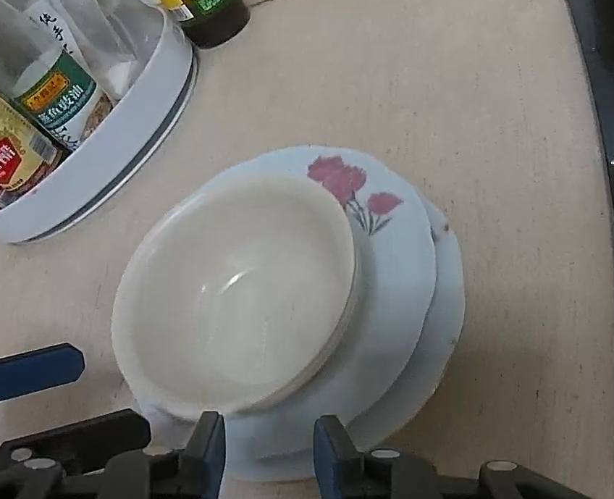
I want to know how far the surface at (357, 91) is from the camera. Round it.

38 centimetres

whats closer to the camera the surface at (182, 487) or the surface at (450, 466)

the surface at (182, 487)

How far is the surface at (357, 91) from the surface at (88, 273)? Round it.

25 centimetres

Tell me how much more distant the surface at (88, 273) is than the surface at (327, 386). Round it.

18 centimetres

